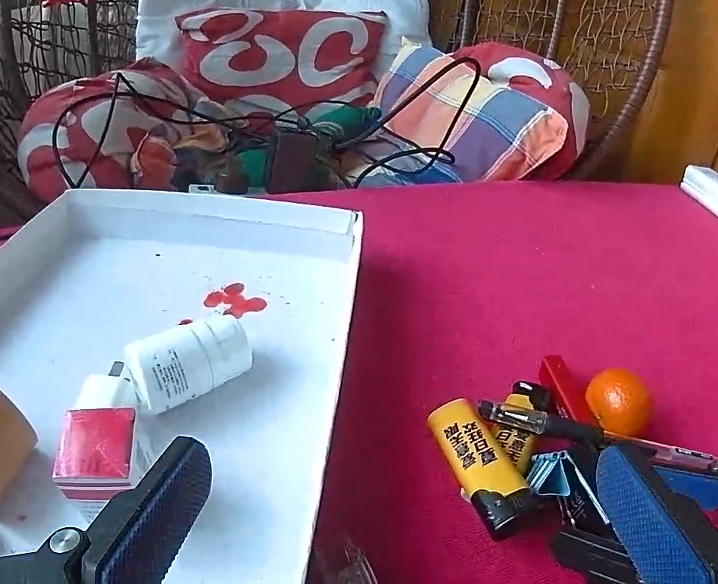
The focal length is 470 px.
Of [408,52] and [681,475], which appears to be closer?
[681,475]

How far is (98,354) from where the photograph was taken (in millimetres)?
244

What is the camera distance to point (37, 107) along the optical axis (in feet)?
1.265

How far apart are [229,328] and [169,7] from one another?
0.766 metres

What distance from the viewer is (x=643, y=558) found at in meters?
0.070

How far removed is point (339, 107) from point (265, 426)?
2.069 feet

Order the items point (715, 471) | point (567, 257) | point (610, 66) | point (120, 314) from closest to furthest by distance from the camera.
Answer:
1. point (715, 471)
2. point (120, 314)
3. point (567, 257)
4. point (610, 66)

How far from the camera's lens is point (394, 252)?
35.5 cm

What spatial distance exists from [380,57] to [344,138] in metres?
0.272

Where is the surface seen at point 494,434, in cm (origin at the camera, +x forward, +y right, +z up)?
(21.2, 6.5, -6.9)

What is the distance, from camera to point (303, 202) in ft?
1.358

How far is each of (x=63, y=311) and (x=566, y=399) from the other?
0.315 m

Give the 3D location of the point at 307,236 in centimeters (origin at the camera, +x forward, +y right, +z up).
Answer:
(33.2, -3.7, 4.0)

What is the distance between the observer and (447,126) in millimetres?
559

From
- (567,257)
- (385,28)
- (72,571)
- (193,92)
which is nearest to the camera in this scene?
(72,571)

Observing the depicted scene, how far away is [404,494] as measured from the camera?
0.640 ft

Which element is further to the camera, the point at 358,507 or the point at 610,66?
the point at 610,66

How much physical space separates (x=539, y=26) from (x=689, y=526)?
82.9cm

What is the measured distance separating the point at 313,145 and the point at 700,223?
47.0cm

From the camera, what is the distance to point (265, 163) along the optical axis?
450 mm

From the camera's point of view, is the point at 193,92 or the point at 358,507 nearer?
the point at 358,507

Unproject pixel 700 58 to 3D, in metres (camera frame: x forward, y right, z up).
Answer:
(0.501, 0.505, 0.369)

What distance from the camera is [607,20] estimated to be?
0.556 meters
